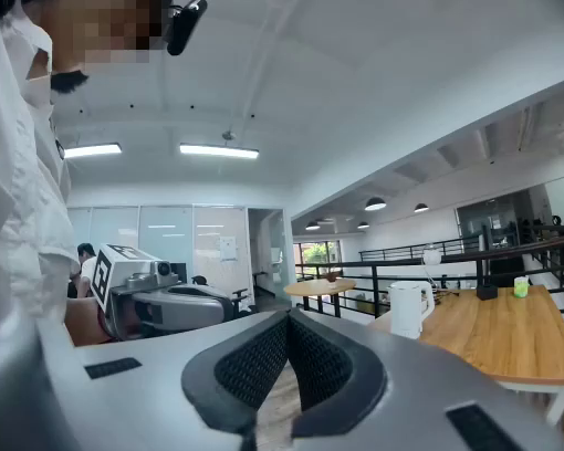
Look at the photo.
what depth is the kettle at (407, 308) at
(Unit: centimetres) 59.2 cm
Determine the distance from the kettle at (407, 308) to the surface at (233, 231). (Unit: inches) 132.5 in
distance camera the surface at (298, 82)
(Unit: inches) 86.1 in
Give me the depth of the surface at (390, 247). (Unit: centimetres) 699.4 cm
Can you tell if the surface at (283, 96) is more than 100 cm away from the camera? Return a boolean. true
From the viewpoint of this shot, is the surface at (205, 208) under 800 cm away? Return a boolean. true
